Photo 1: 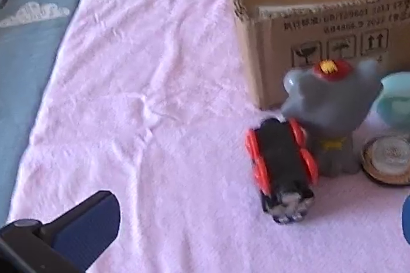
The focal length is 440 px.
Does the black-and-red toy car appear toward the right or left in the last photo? right
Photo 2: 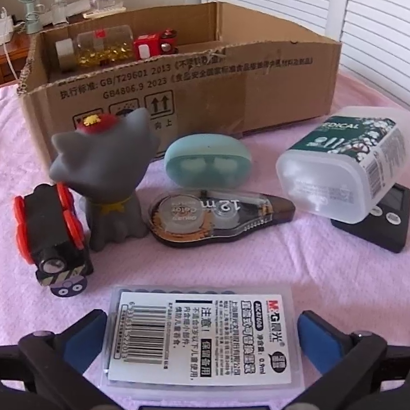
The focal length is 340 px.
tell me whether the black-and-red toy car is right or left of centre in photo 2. left
